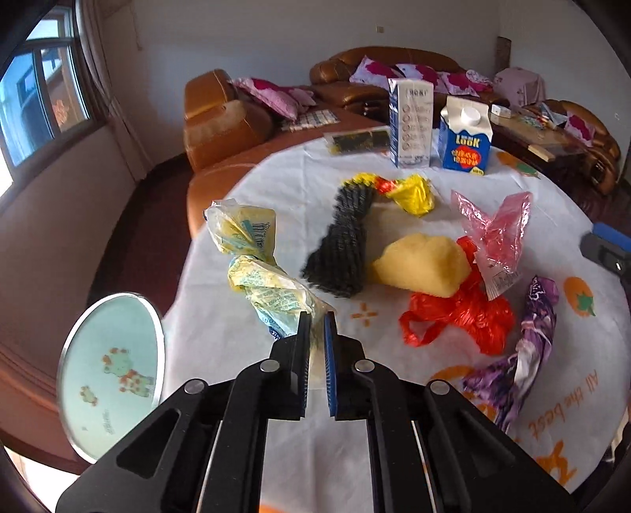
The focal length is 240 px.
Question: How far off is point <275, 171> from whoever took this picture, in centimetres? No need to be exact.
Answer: 34 centimetres

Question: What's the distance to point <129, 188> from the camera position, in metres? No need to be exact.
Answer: 1.71 metres

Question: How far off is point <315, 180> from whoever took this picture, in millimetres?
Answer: 310 millimetres

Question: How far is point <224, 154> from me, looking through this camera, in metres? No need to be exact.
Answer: 1.01 metres

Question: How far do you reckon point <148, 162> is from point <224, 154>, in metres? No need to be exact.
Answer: 1.62 metres

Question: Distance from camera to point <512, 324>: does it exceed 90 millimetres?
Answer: yes

